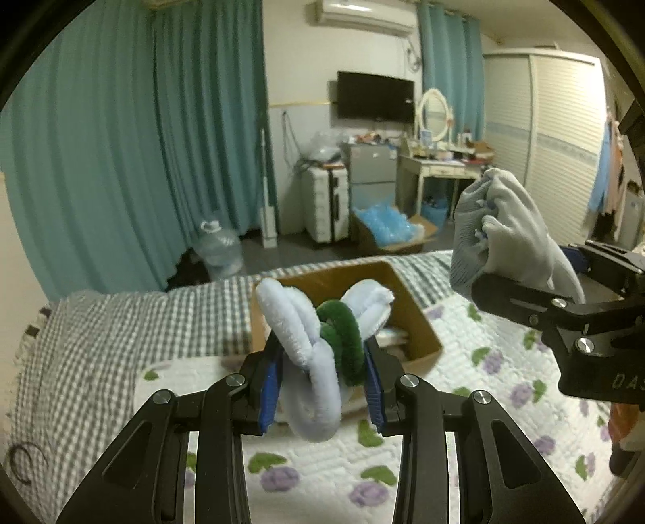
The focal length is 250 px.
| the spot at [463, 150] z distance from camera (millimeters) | 1812 |
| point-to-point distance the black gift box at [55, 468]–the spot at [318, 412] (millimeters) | No black gift box visible |
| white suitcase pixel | [326, 205] |
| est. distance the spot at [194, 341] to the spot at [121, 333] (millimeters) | 194 |
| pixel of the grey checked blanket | [121, 334] |
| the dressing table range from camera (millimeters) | 1751 |
